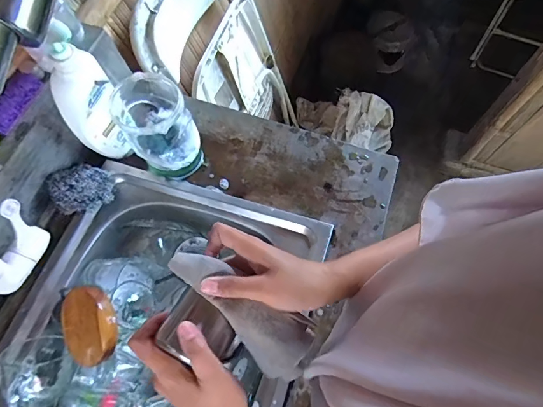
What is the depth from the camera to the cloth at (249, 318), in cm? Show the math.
Edges: (181, 252), (296, 378)
Actual size across the line of sight ~ 16.0 cm
Size in pixels = sqrt((296 - 181)**2 + (378 - 252)**2) = 171 px
Focal length ~ 370 px
Depth = focal length * actual size / size in pixels = 370 * 16.0 / 171 = 34.6 cm
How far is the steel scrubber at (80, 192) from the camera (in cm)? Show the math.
Edges: (46, 188), (115, 188)
Actual size across the line of sight ~ 10.8 cm
Size in pixels = 115 - 46 = 69 px
Depth = focal length * actual size / size in pixels = 370 * 10.8 / 69 = 57.9 cm
